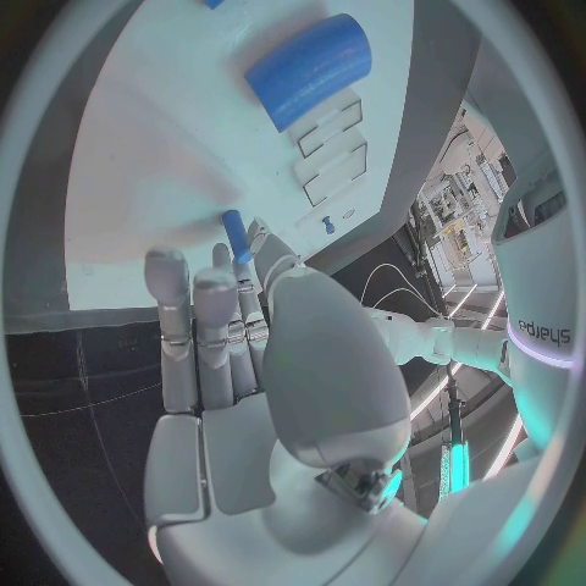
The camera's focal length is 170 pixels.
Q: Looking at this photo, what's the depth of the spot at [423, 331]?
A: ~0.364 meters.
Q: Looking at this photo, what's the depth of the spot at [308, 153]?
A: ~0.114 meters.
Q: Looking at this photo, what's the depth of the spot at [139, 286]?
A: ~0.158 meters.
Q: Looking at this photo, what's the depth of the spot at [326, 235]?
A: ~0.302 meters.
